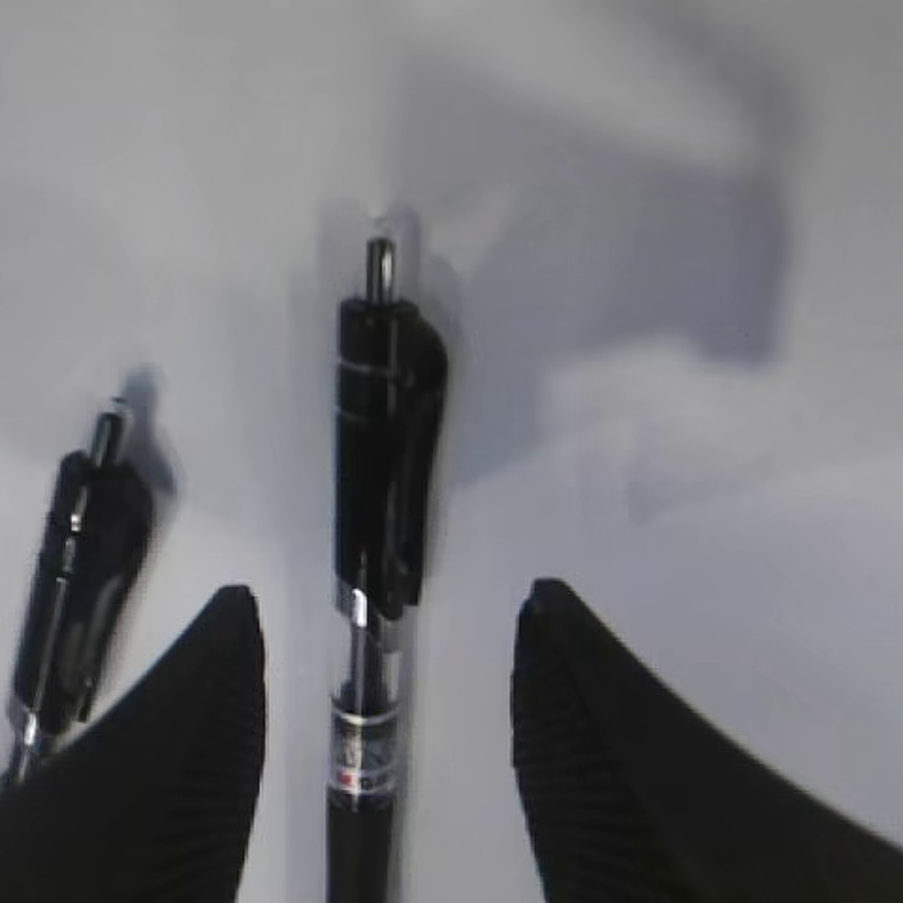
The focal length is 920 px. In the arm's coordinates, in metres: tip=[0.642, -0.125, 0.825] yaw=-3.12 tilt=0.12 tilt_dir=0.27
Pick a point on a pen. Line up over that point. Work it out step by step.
Pen: at (100, 508)
Going straight down, the gripper lands at: (396, 522)
Error right in the image ≈ -0.046 m
Error up in the image ≈ 0.000 m
Image right, in the arm's axes = (cos(yaw), sin(yaw)) = (cos(-3.12), sin(-3.12)) = (-1.000, -0.022)
Image up, in the arm's axes = (-sin(yaw), cos(yaw)) = (0.022, -1.000)
Move = error right × image right + error up × image up = -0.046 × (-1.000, -0.022) + 0.000 × (0.022, -1.000) = (0.046, 0.001) m
Goal = tip + move = (0.642, -0.125) + (0.046, 0.001) = (0.688, -0.124) m
Length of the move = √(0.046² + 0.001²) = 0.046 m
Lined up to begin with (within 0.02 m)? 0.046 ≥ 0.02, so no
